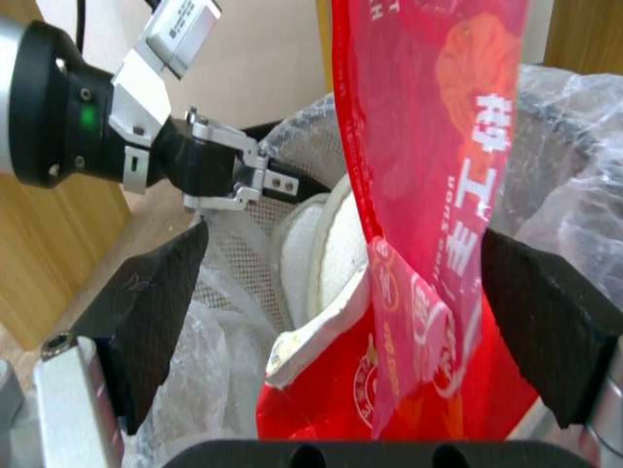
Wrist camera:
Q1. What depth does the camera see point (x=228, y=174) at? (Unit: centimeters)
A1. about 21.8 centimeters

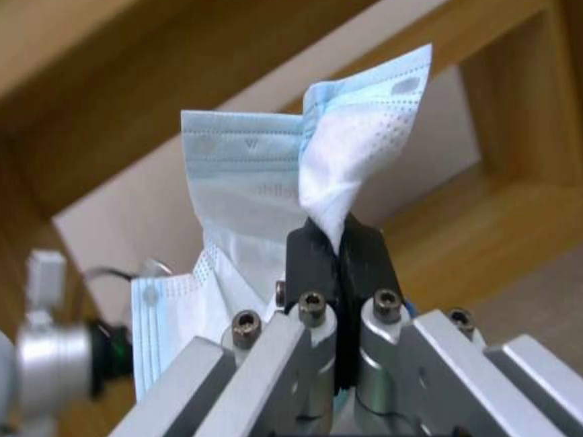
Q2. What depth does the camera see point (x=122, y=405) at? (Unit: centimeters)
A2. about 78.7 centimeters

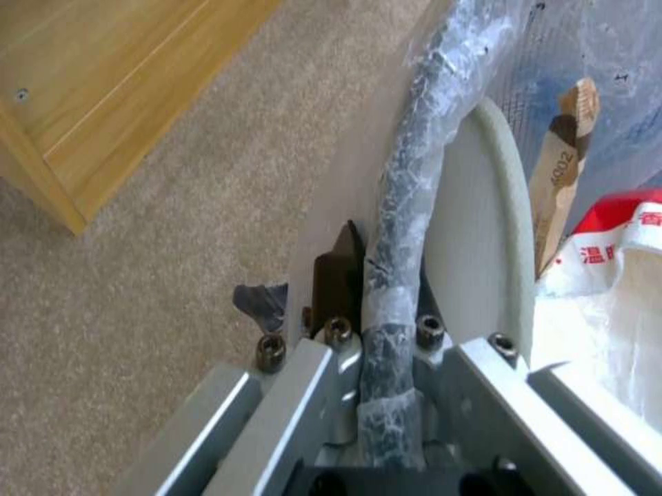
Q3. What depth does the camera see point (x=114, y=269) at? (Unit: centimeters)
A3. about 39.1 centimeters

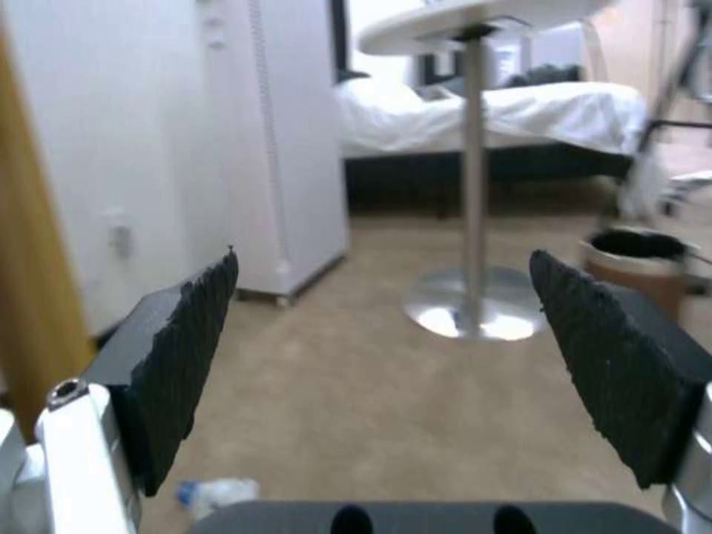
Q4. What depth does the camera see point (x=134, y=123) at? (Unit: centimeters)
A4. about 140.6 centimeters

